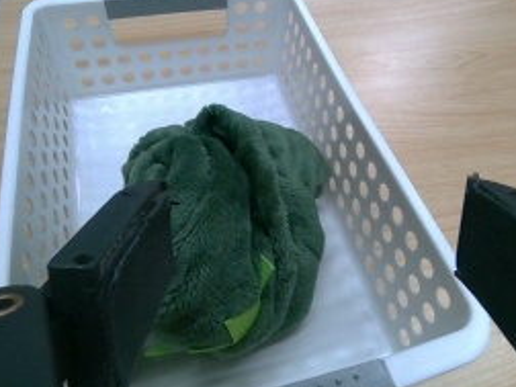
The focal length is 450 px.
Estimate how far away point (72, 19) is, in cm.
28.1
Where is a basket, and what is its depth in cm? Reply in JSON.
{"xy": [111, 82], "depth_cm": 32.0}
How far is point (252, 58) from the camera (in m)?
0.338
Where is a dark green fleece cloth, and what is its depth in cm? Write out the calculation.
Pixel: (256, 158)
Edges: (216, 104), (252, 349)
Apparent size = √((252 − 216)² + (349 − 104)²) = 248 px
Actual size ≈ 11.3 cm
Depth = focal length × actual size ÷ apparent size = 450 × 11.3 ÷ 248 = 20.5 cm
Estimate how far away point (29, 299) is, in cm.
6.4
